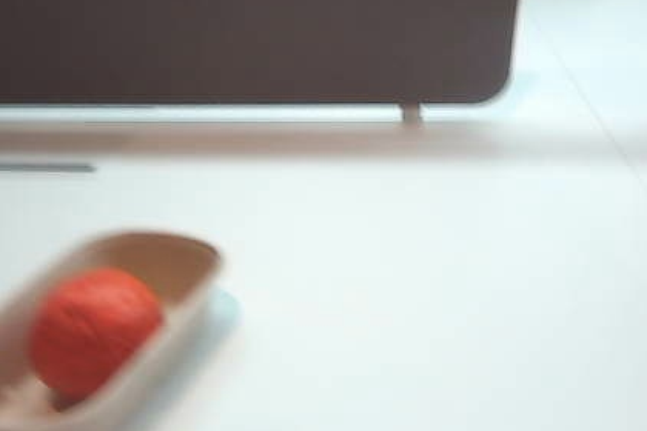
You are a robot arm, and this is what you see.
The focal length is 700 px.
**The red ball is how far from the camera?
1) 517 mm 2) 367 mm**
2)

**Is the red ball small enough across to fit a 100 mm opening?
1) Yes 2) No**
1)

